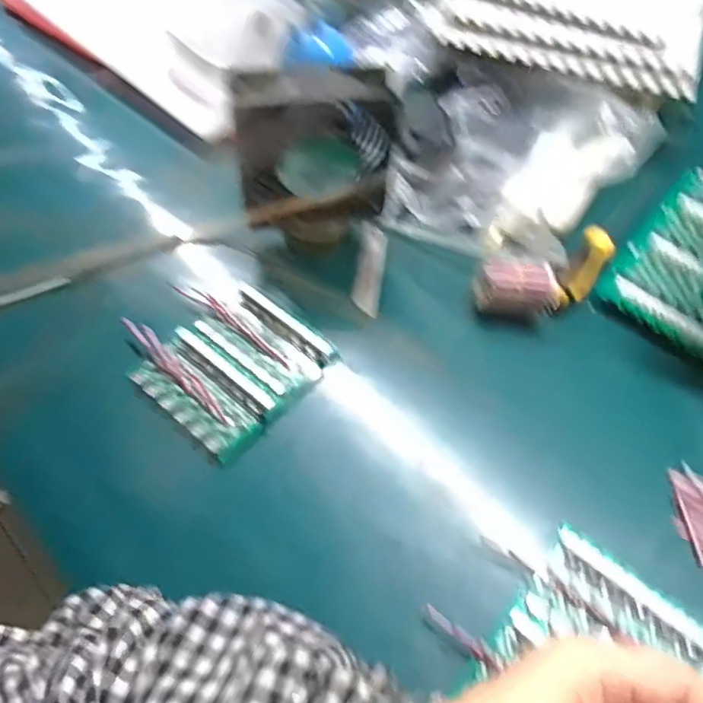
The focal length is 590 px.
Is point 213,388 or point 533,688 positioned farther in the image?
point 213,388

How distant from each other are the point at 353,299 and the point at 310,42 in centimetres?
20.6

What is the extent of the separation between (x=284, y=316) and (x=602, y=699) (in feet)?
1.094

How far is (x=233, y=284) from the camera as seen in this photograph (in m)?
0.486

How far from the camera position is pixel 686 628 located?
356 mm

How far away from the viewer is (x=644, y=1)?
582mm

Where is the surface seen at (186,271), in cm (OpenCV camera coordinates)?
(-13.6, -6.6, 48.7)

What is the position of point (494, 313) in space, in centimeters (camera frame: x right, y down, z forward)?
(12.0, -3.2, 49.4)

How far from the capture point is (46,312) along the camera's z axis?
1.568ft

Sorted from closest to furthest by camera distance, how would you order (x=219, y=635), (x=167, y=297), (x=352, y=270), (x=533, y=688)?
1. (x=533, y=688)
2. (x=219, y=635)
3. (x=167, y=297)
4. (x=352, y=270)

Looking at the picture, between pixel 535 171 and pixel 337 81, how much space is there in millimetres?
226

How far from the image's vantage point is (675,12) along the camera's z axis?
0.569 meters

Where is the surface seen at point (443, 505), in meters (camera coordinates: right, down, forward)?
(0.062, 0.105, 0.400)

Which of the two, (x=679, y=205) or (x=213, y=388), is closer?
(x=213, y=388)

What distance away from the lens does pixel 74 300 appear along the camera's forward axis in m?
0.472

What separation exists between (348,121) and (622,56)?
29.6 centimetres

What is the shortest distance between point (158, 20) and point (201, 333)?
37.7cm

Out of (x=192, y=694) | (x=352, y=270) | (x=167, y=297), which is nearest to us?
(x=192, y=694)

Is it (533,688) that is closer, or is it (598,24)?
(533,688)

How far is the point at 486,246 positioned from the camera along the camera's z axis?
1.720ft

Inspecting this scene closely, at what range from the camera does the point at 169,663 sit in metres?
0.270

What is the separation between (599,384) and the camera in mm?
470

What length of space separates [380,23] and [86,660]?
584 millimetres
